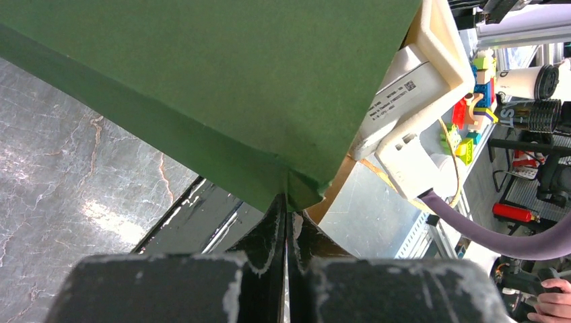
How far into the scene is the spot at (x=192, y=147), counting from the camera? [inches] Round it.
Approx. 6 inches
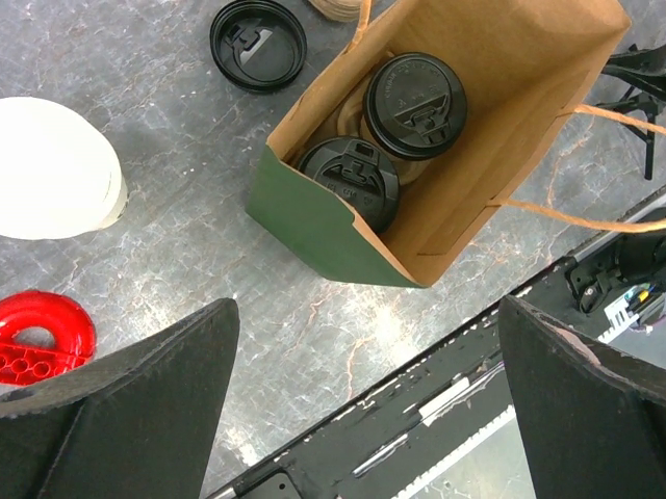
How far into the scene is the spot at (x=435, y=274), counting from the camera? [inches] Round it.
Approx. 9 inches
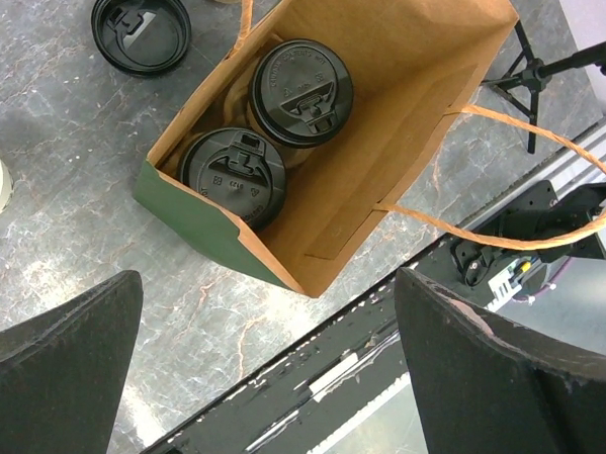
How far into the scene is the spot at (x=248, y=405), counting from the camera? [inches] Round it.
Approx. 19 inches
